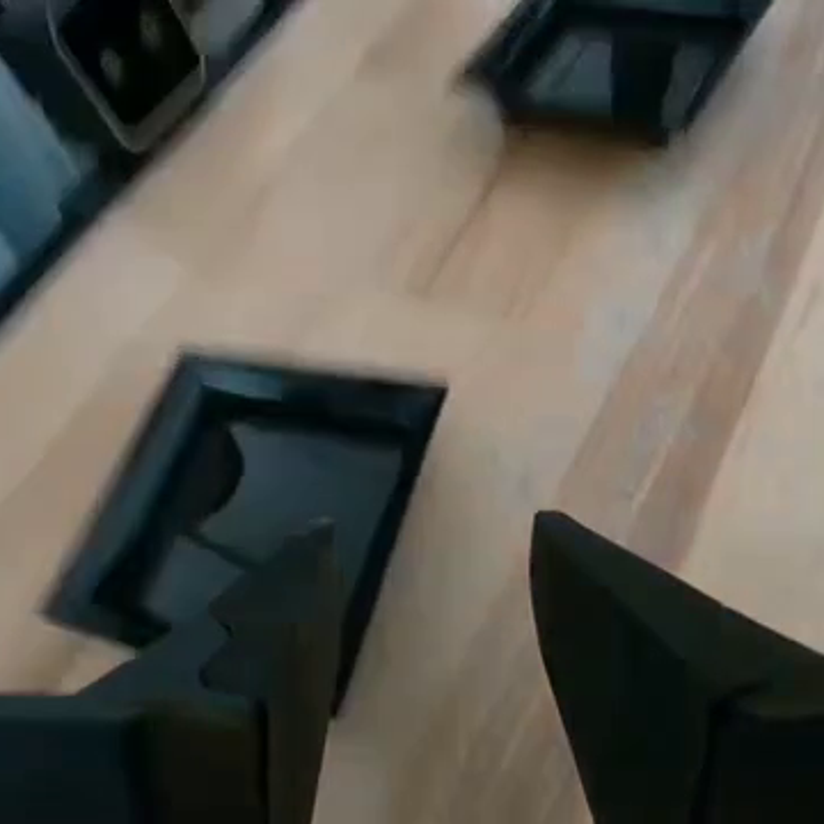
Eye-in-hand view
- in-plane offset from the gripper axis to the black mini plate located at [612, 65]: 5.4 cm right, then 7.3 cm up.
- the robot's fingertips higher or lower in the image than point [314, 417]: Lower.
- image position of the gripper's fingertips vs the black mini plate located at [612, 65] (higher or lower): Lower.
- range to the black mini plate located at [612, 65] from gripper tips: 14.4 cm.
